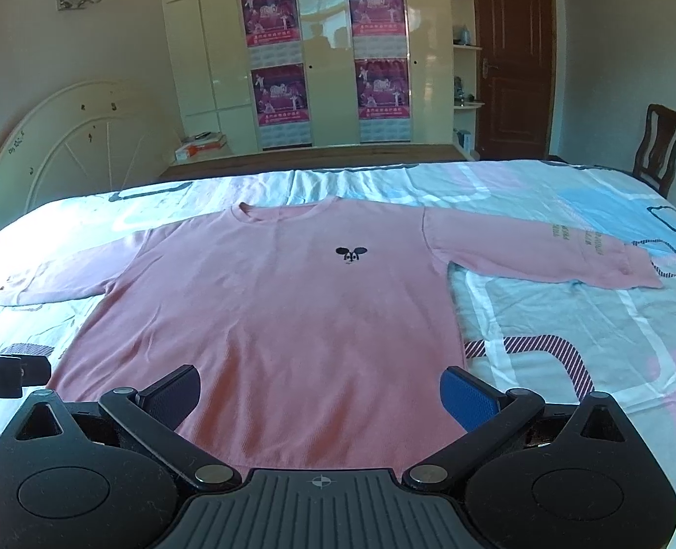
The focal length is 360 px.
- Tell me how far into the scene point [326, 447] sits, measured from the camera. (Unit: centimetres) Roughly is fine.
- roughly 29 cm
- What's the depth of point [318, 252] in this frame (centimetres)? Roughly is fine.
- roughly 54 cm
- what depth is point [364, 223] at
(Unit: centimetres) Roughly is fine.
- roughly 60 cm
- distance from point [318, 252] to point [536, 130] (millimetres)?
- roughly 3447 mm
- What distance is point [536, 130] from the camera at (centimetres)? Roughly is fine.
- roughly 300 cm
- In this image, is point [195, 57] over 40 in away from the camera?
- yep
